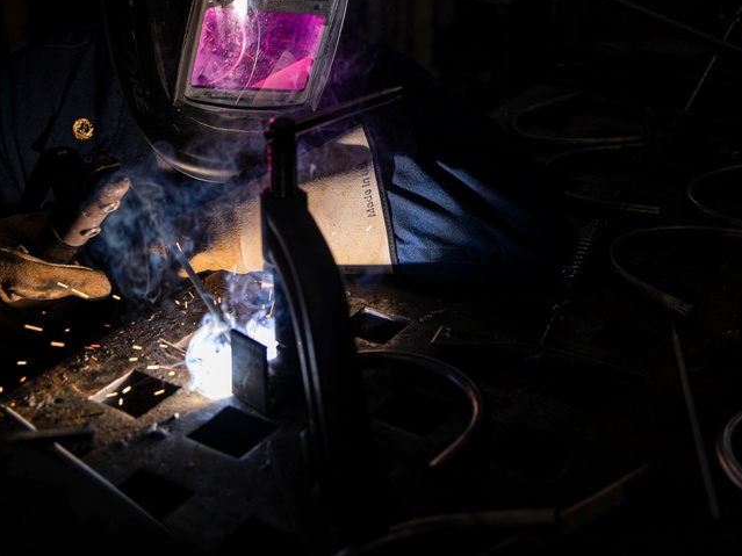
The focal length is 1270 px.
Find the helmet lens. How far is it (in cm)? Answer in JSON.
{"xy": [260, 40], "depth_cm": 113.1}
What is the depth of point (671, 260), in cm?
112.8
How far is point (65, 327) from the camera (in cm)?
114.9
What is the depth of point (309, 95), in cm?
113.5
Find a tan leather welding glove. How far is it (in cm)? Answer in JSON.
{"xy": [328, 204], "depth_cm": 116.9}
